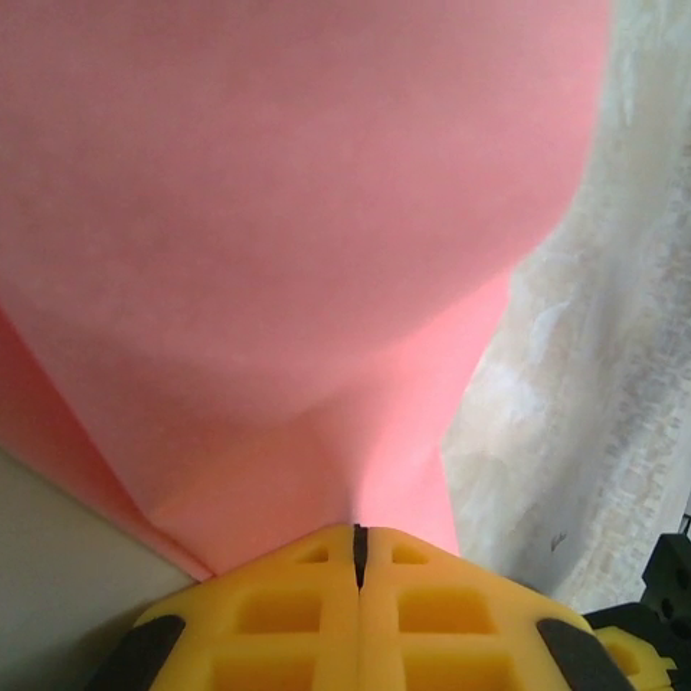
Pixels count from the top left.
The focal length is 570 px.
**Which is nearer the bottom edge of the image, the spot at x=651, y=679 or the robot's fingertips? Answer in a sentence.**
The spot at x=651, y=679 is closer to the bottom edge than the robot's fingertips.

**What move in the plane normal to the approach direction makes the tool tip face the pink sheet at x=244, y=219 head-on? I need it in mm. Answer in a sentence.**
The planar move that aligns the end effector with the pink sheet is 13 mm to the left and 58 mm up.

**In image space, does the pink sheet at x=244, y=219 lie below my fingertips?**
No.

